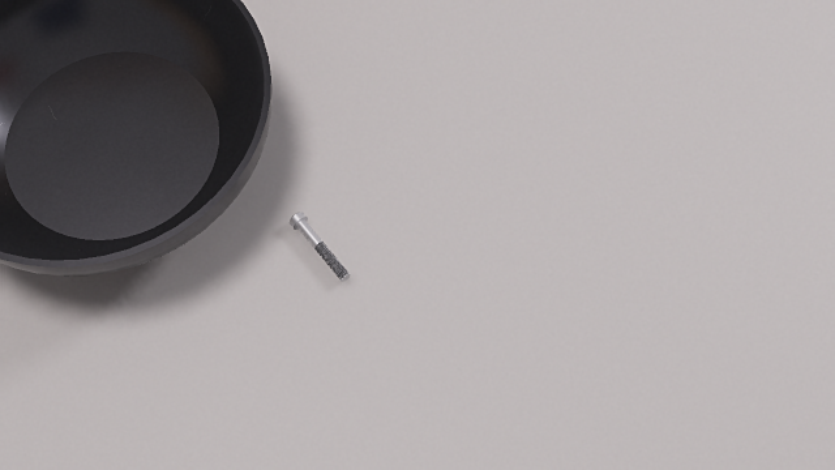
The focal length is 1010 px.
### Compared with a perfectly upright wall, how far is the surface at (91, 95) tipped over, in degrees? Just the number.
90

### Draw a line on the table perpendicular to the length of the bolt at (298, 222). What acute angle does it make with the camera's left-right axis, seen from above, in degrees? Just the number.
39

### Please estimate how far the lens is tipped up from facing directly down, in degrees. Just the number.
23

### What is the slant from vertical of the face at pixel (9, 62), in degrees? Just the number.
47

